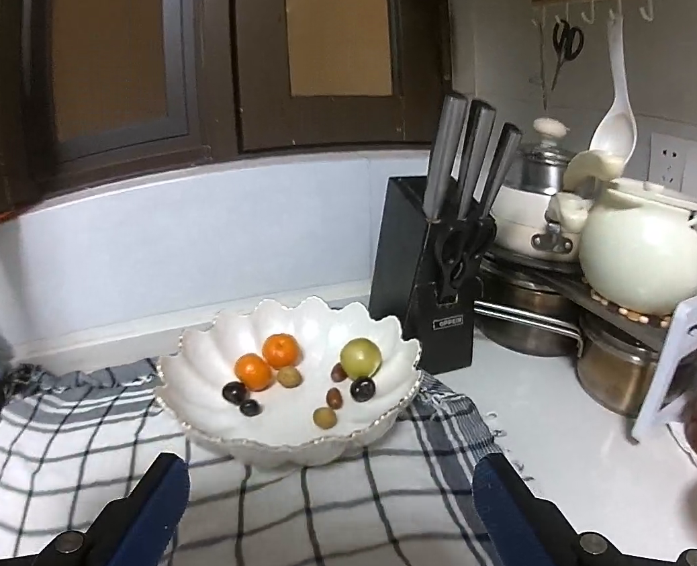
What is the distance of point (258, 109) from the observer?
562mm

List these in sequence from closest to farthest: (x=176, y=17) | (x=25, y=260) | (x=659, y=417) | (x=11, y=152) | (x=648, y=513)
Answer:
1. (x=648, y=513)
2. (x=659, y=417)
3. (x=11, y=152)
4. (x=25, y=260)
5. (x=176, y=17)

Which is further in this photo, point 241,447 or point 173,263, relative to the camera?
point 173,263

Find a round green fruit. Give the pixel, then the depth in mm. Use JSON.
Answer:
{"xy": [360, 356], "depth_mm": 459}

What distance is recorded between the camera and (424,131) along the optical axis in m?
0.662

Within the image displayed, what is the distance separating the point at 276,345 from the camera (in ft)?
1.619

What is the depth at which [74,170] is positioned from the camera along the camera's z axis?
0.552 meters

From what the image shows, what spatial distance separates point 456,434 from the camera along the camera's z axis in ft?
1.298

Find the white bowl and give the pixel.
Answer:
(292, 436)

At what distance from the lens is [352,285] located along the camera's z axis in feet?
2.097

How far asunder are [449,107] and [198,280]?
15.73 inches

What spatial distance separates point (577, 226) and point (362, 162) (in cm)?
32.6

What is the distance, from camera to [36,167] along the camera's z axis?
0.524m

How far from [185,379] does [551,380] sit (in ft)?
1.482

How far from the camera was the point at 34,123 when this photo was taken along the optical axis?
1.646 feet

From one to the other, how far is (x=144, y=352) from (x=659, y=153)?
0.790 metres

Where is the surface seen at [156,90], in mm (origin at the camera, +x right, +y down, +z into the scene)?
(-304, -324, 573)

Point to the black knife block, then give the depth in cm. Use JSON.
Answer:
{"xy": [423, 274], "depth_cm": 45.6}

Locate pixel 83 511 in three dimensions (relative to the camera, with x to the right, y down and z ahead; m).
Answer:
(-0.251, 0.207, 0.286)

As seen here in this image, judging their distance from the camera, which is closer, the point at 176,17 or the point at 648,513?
the point at 648,513
